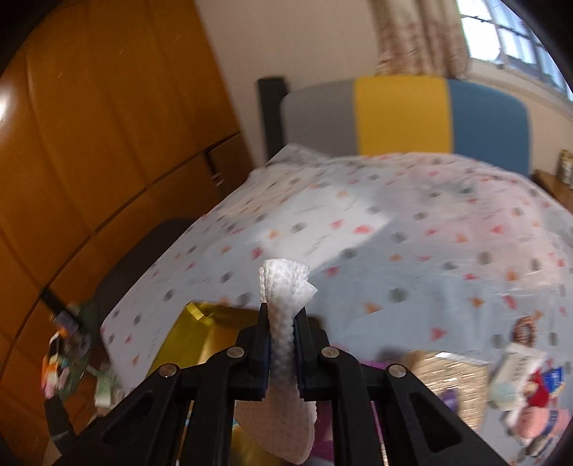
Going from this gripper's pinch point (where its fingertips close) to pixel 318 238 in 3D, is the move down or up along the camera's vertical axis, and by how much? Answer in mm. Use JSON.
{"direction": "up", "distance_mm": 65}

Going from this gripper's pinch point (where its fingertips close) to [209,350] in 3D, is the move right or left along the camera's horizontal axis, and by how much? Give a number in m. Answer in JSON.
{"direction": "left", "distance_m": 0.136}

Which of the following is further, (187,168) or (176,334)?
(187,168)

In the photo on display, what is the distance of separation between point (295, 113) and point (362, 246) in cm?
75.8

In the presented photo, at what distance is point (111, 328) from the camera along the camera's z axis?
19.21 inches

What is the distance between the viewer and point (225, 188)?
133.2 cm

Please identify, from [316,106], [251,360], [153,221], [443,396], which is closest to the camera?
[251,360]

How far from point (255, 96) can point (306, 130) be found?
1.801ft

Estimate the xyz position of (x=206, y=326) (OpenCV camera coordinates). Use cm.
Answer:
(-15.2, 15.4, 41.8)

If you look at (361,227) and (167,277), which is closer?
(361,227)

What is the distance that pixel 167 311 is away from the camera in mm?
484

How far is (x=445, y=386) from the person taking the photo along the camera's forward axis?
0.14 m

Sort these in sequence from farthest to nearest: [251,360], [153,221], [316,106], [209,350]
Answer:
[153,221] → [316,106] → [209,350] → [251,360]

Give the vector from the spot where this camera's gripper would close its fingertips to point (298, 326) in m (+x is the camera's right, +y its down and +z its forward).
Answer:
(0.007, -0.003, -0.034)

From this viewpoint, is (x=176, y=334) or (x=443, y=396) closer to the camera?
(x=443, y=396)

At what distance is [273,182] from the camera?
82.7 centimetres

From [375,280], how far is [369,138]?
0.62 meters

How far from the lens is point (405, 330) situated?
294mm

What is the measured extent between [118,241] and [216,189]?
2.220 ft

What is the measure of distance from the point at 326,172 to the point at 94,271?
1087 mm

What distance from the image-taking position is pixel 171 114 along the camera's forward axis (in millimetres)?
911

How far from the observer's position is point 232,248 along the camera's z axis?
0.56 metres

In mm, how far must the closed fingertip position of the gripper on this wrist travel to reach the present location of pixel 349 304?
270

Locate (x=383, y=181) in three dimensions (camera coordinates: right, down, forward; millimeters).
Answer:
(326, -219, 619)

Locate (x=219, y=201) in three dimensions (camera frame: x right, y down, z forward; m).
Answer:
(-0.387, -0.314, 1.326)

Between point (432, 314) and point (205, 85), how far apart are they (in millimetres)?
1514

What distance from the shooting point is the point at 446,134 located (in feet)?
1.74
